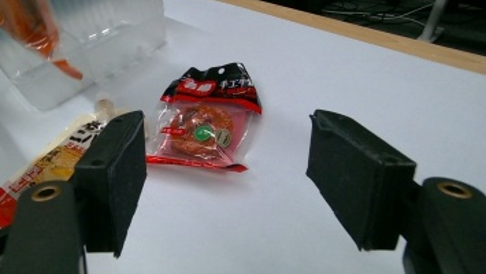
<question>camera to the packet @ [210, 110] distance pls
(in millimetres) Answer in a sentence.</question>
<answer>The image puts the packet @ [210, 110] at a depth of 302 millimeters.</answer>
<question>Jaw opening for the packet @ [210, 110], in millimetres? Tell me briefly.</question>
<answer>Edge to edge, the packet @ [210, 110] spans 106 millimeters.</answer>
